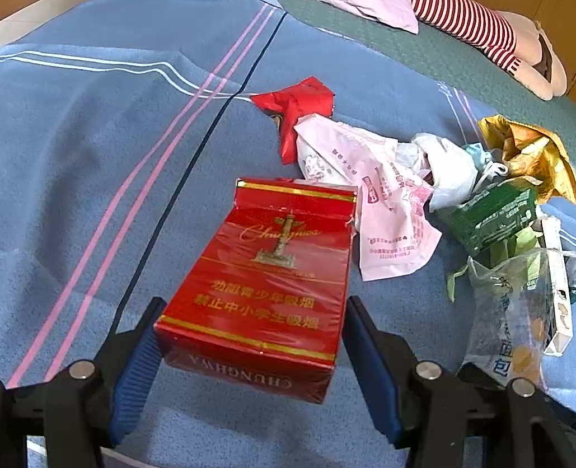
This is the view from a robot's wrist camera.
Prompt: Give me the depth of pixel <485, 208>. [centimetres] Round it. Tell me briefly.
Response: In this image, the depth of pixel <485, 208> is roughly 24 cm.

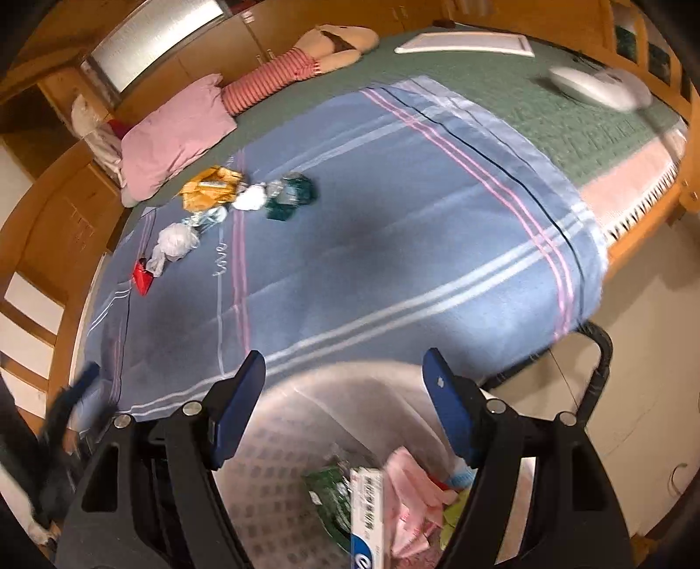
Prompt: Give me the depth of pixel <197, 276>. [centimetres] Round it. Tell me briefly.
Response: In this image, the depth of pixel <197, 276> is roughly 38 cm.

